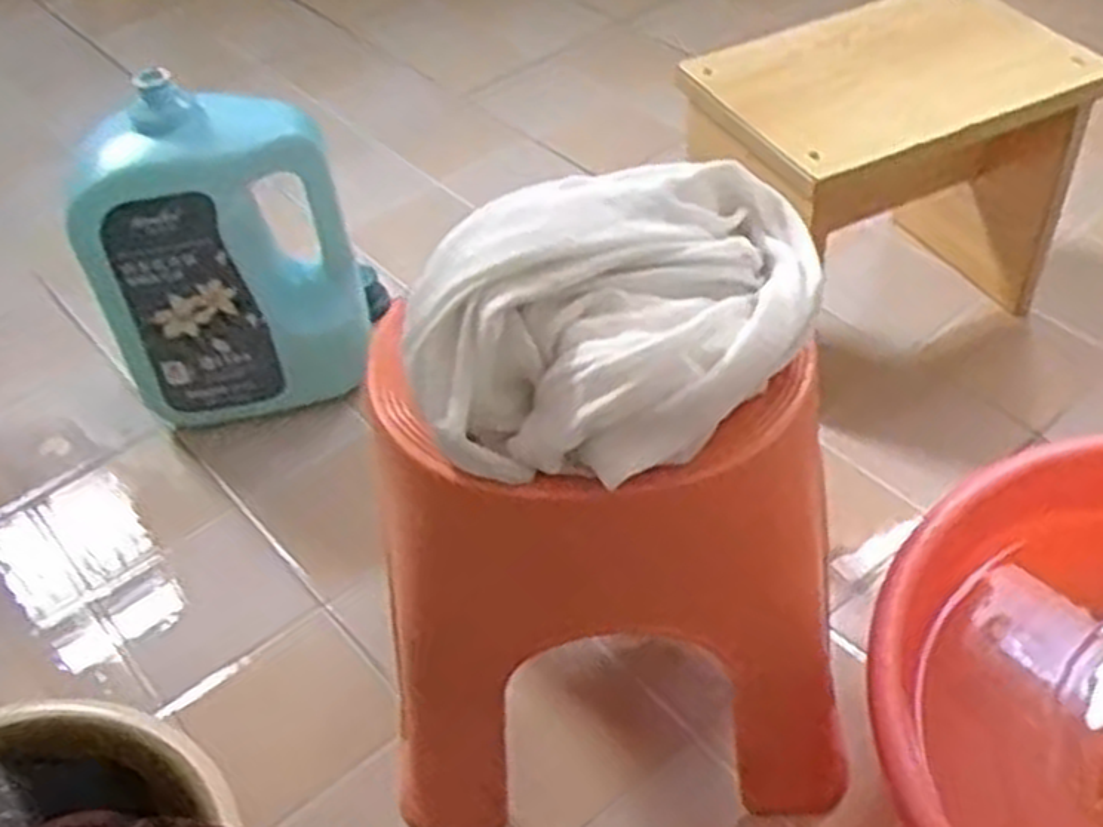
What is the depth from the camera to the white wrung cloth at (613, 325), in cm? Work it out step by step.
Opposite edges: (403, 325), (812, 325)
Physical span across the view ~ 22.5 cm
Span in pixels = 812 - 403 = 409 px
Focal length ~ 1130 px
Distance = focal length * physical span / span in pixels = 1130 * 22.5 / 409 = 62.2 cm
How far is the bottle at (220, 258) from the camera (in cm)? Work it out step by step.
Opposite edges: (148, 68), (284, 412)
Physical span across the view ~ 34.3 cm
Span in pixels = sqrt((284 - 148)**2 + (412 - 68)**2) = 370 px
Distance = focal length * physical span / span in pixels = 1130 * 34.3 / 370 = 104.8 cm
